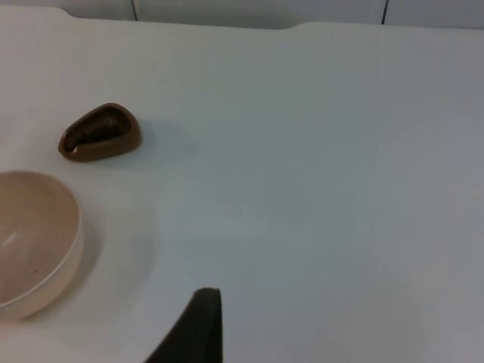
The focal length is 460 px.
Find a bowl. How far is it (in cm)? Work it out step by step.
Pixel: (41, 230)
Edges: (41, 173), (41, 308)
Apparent span = 308 − 173 = 135 px
True span ≈ 12.8 cm
Distance from the camera = focal length × true span ÷ apparent span = 460 × 12.8 ÷ 135 = 43.6 cm
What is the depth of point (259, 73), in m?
0.643
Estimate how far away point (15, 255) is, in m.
0.460
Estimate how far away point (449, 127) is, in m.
0.557
